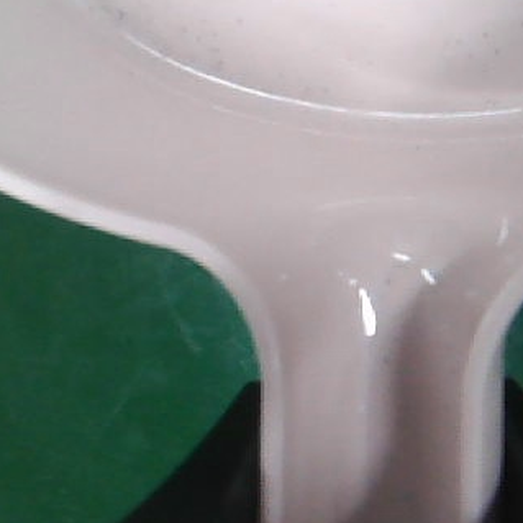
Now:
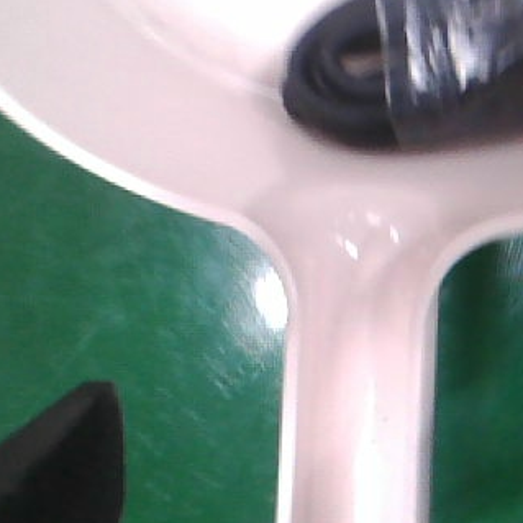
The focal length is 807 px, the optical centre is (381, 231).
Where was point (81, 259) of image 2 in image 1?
[112, 313]
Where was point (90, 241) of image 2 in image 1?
[121, 292]
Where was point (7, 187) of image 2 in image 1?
[23, 235]
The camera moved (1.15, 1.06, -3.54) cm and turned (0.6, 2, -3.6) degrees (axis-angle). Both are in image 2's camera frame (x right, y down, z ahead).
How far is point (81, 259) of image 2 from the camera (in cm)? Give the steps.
Same point in image 1: (112, 313)
Lens distortion: small
Corrected for the turn = (112, 313) rotated by (-0.6, -2, 3.6) degrees = (75, 304)
Disparity in y = 304 - 259 = 45 px
Pixels from centre = 304 - 231 = 73 px
Depth = (focal length × move down - pixels from centre × move ahead) / disparity = (807 × 1.06 - 73 × (-3.54)) / 45 = (855.42 - (-258.42)) / 45 = 1113.84 / 45 = 24.8 cm
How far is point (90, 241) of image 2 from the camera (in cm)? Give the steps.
Same point in image 1: (121, 292)
Lens distortion: small
Corrected for the turn = (121, 292) rotated by (-0.6, -2, 3.6) degrees = (86, 284)
Disparity in y = 284 - 241 = 43 px
Pixels from centre = 284 - 231 = 53 px
Depth = (focal length × move down - pixels from centre × move ahead) / disparity = (807 × 1.06 - 53 × (-3.54)) / 43 = (855.42 - (-187.62)) / 43 = 1043.04 / 43 = 24.3 cm
